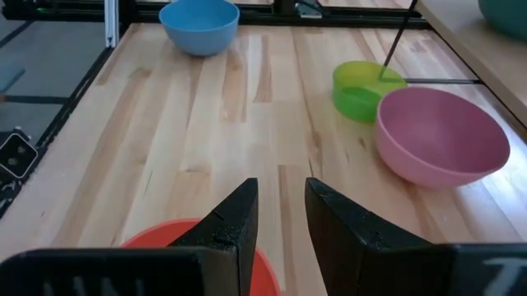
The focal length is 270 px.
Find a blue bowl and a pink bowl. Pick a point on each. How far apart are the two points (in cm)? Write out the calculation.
Blue bowl: pixel (198, 20), depth ≈ 55.8 cm
Pink bowl: pixel (443, 147), depth ≈ 37.2 cm
Gap in the image plane ≈ 46.8 cm
Depth gap = 55.8 − 37.2 = 18.6 cm
Distance = √(gap in the image plane² + depth gap²) = √(46.8² + 18.6²) = 50.4 cm
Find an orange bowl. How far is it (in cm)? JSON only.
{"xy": [160, 234], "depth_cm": 22.7}
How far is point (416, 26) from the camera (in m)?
0.64
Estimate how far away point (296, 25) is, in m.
0.63
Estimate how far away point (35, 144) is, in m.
0.36
